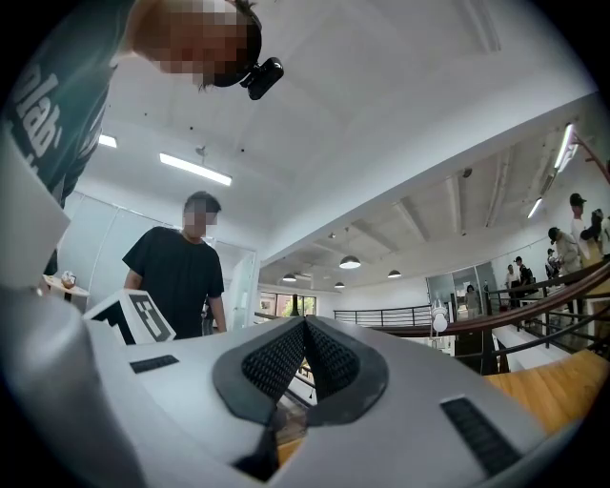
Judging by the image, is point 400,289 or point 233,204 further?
point 400,289

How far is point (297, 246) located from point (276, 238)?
74.4cm

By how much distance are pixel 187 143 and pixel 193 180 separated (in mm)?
906

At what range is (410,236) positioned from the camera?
4.804m

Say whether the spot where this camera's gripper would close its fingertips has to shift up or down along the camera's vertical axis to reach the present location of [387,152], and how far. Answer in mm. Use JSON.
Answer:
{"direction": "up", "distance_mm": 1049}

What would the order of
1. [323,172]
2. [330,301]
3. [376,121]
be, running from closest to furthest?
[376,121] → [323,172] → [330,301]

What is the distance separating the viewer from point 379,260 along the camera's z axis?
6.424m

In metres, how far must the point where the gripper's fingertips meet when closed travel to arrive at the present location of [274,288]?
6.491

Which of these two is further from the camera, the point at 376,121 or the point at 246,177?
the point at 246,177

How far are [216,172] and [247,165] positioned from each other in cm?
101.4

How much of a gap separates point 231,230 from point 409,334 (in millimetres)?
3570

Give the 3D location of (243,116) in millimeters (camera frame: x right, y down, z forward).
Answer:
(-1017, -2096, 1801)

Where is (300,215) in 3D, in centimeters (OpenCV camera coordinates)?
(-8.1, -47.8, 239.4)

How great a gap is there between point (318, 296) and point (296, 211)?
5.540m

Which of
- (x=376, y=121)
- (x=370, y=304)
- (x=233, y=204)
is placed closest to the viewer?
(x=376, y=121)

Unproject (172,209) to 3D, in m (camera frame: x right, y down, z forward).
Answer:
(-2.977, -0.789, 2.520)

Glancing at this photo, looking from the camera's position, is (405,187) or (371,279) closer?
(405,187)

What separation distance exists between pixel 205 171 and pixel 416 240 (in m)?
6.906

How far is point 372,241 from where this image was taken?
500.5cm

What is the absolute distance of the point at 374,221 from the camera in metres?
4.195

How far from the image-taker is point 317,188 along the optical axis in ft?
7.260

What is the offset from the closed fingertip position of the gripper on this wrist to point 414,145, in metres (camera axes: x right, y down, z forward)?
(1.050, -1.005, 0.921)

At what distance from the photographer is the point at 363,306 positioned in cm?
640.3

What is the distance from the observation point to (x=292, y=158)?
2607mm

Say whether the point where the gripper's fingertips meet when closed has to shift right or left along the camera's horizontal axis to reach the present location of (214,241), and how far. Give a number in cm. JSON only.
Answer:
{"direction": "left", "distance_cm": 197.2}

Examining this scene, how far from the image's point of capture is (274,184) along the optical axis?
10.241 feet

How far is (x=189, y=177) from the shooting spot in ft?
8.606
